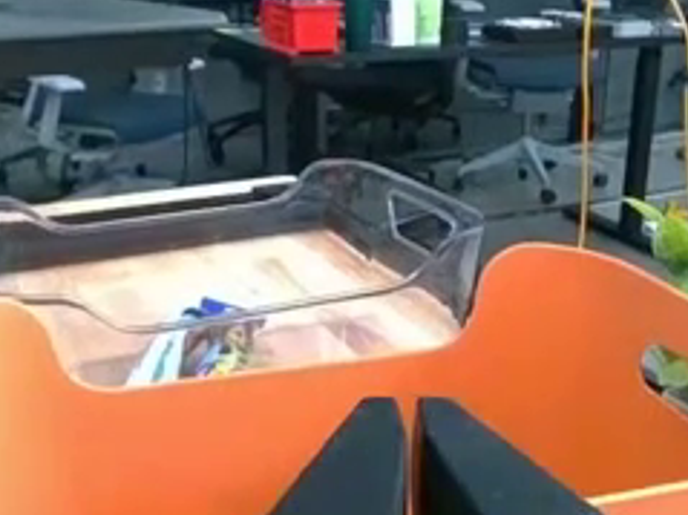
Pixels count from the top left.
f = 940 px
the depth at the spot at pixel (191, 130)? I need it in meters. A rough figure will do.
3.3 m

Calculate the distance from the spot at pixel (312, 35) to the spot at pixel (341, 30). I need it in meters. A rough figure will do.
0.1 m

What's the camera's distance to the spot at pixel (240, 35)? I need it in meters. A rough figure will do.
2.9 m

